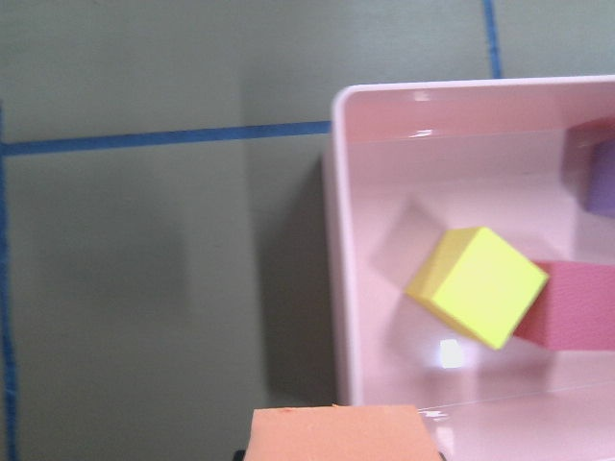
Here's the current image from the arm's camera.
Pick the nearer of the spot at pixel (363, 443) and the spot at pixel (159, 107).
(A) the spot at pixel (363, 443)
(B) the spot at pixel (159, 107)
A
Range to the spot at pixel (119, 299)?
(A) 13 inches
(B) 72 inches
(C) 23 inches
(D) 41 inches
A
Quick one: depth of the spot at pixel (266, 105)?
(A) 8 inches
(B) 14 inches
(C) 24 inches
B
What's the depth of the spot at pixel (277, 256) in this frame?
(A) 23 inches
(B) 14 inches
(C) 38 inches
B
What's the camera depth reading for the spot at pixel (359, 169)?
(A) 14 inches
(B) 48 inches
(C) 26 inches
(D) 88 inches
A
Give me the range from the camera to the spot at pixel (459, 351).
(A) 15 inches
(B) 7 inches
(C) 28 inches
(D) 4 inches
A
